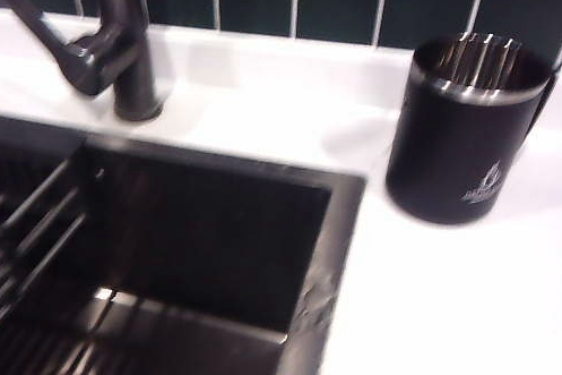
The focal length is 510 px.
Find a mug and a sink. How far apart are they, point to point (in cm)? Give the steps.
Mug: at (464, 135), depth ~ 32.6 cm
Sink: at (200, 237), depth ~ 50.1 cm
Difference across the image ~ 18.6 cm
Depth difference = 50.1 - 32.6 = 17.5 cm
Distance = sqrt(difference across the image**2 + depth difference**2) = sqrt(18.6**2 + 17.5**2) = 25.5 cm
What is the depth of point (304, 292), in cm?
34.1
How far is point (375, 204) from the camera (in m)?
0.407
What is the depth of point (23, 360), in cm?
56.0
